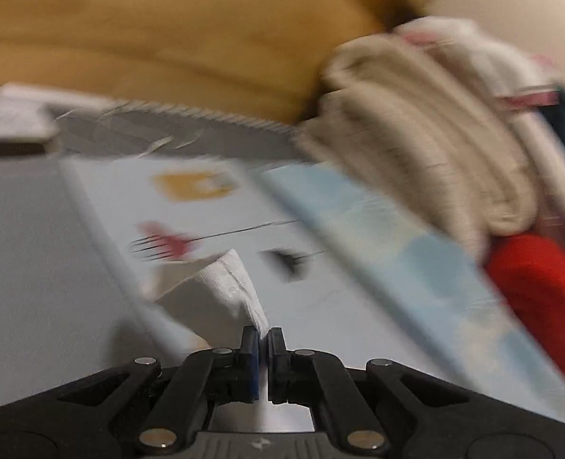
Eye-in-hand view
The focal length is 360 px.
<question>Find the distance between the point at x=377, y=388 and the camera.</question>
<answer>Around 8.4 cm</answer>
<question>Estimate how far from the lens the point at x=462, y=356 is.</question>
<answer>Around 52.2 cm</answer>
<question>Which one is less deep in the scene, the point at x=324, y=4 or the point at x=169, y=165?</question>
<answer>The point at x=169, y=165</answer>
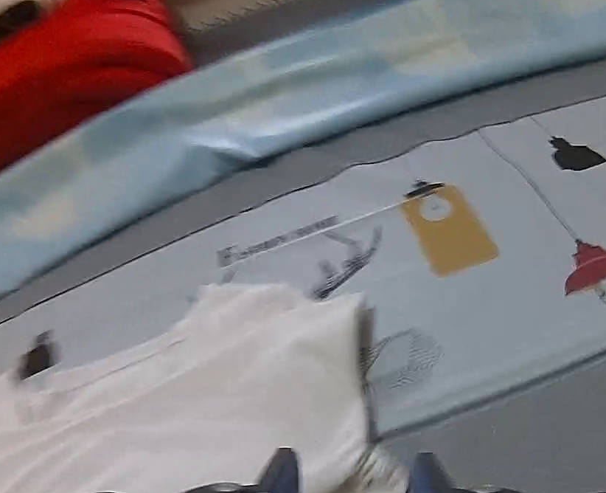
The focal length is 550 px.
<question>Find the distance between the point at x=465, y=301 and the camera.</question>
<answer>Around 41.8 cm</answer>
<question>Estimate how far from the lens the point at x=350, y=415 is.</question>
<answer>Around 37.0 cm</answer>
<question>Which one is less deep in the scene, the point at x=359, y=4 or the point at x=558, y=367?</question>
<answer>The point at x=558, y=367</answer>
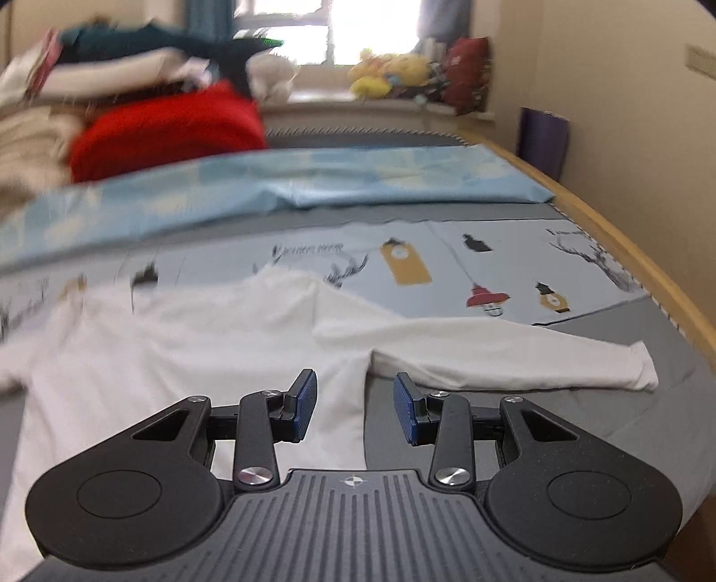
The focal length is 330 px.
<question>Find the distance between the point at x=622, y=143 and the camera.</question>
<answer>Around 80.0 cm</answer>
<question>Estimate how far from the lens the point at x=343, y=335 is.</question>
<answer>Around 42.1 cm</answer>
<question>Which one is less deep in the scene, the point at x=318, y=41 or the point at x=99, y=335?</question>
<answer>The point at x=99, y=335</answer>
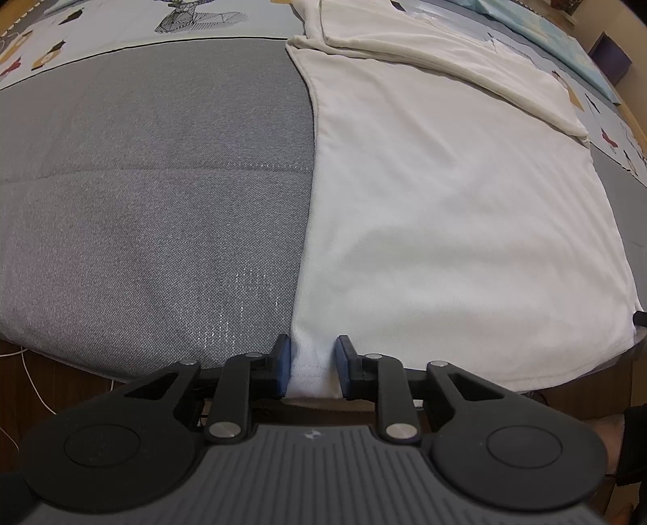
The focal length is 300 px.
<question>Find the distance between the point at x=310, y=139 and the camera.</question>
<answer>Around 21.3 cm</answer>
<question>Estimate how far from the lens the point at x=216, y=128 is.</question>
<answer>Around 20.5 cm</answer>
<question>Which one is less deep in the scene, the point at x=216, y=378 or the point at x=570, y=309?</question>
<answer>The point at x=216, y=378</answer>
